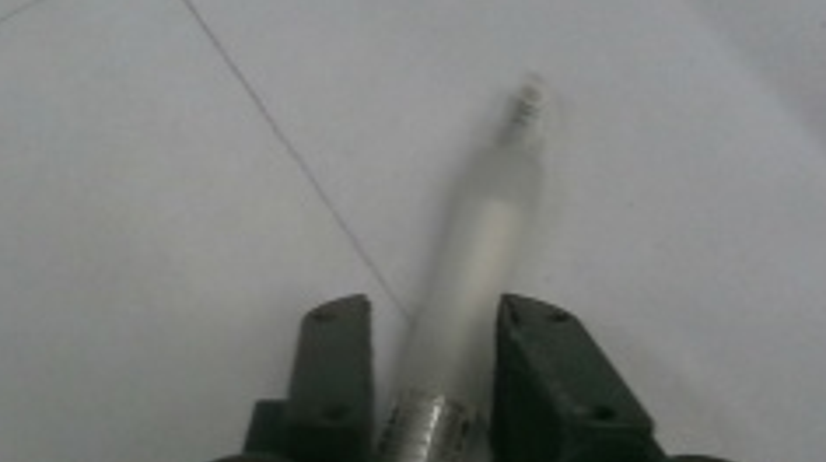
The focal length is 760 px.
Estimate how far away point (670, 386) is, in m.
0.112
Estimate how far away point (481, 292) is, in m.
0.117
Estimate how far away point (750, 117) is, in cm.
12.4
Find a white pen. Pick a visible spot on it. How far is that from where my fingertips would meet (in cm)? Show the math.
Where the fingertips would meet: pixel (426, 361), depth ≈ 11.2 cm
White pen: pixel (446, 355), depth ≈ 11.4 cm
Forward = object depth - fingertip depth = 11.4 - 11.2 = 0.2 cm
Right of the fingertips ≈ 0.3 cm
Down from the fingertips ≈ -0.1 cm
Total distance = sqrt(forward^2 + right^2 + down^2) = sqrt(0.2^2 + 0.3^2 + (-0.1)^2) = 0.4 cm
